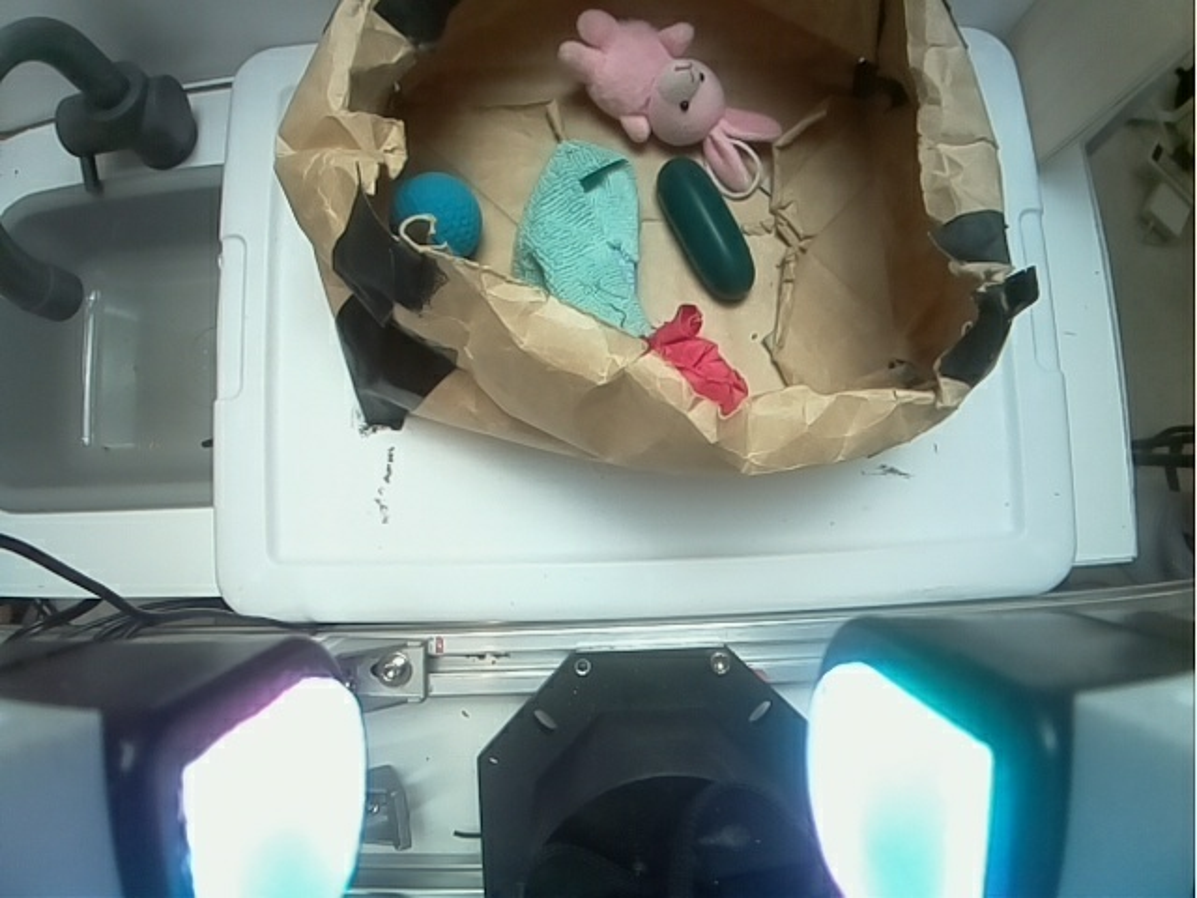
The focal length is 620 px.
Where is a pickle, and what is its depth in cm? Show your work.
Location: (704, 225)
Opposite edges: (669, 162), (742, 299)
Apparent size = √((742 - 669)² + (299 - 162)²) = 155 px
Real size ≈ 7.3 cm
Distance from the camera = focal length × real size / apparent size = 620 × 7.3 / 155 = 29.2 cm
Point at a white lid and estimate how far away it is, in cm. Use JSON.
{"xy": [636, 522], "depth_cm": 28.9}
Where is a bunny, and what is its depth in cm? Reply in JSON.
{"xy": [657, 79], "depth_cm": 27.3}
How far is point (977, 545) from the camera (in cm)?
28.7
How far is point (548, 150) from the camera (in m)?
0.30
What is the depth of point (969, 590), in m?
0.28
